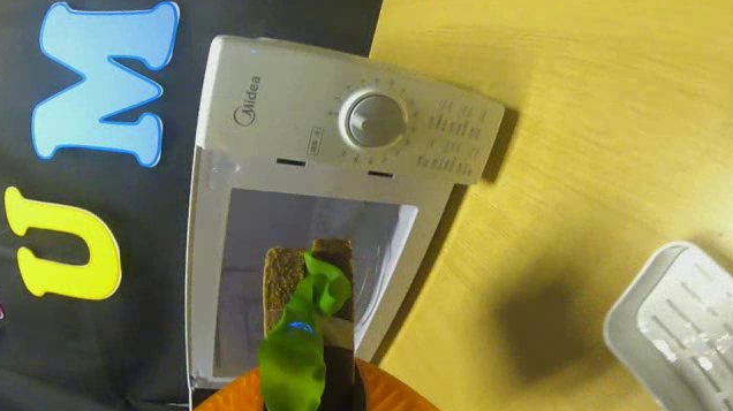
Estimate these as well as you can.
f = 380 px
- what is distance of point x=583, y=164 to the camera
A) 41.1 centimetres B) 26.0 centimetres C) 64.9 centimetres D) 102.6 centimetres
- B
- Give me the range from the camera to point x=62, y=198.
A) 244.0 centimetres B) 61.2 centimetres C) 122.2 centimetres D) 487.0 centimetres
- B
- I'd like to know how much farther point x=153, y=354 is than point x=571, y=183 from where the camera is.
A) 57.3 centimetres B) 32.1 centimetres C) 18.0 centimetres D) 10.1 centimetres
- A
